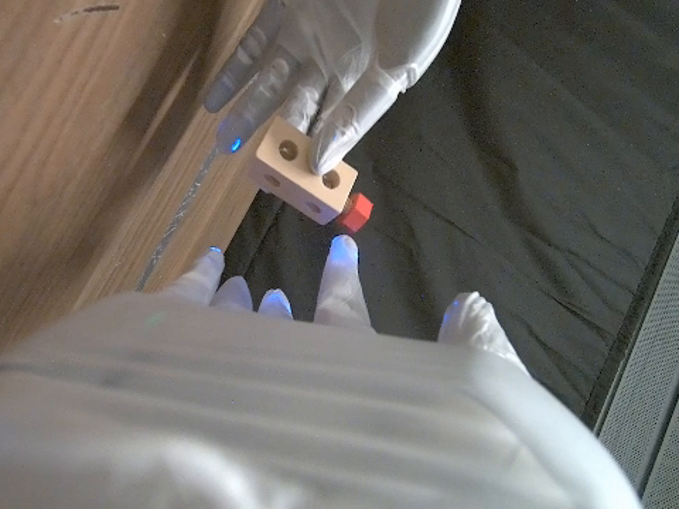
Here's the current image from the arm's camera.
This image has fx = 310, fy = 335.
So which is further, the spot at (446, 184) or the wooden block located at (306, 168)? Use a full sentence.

In this photo, of the spot at (446, 184) and the wooden block located at (306, 168), the more distant one is the spot at (446, 184).

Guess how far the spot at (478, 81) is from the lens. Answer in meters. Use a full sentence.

Seen from the camera, the spot at (478, 81) lies at a depth of 0.722 metres.

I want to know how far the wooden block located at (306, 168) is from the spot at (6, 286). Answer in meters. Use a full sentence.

In the real scene, the wooden block located at (306, 168) and the spot at (6, 286) are separated by 0.184 metres, point to point.

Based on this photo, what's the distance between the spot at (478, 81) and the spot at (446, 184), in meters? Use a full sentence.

The real-world distance between the spot at (478, 81) and the spot at (446, 184) is approximately 0.225 metres.

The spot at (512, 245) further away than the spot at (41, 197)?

yep

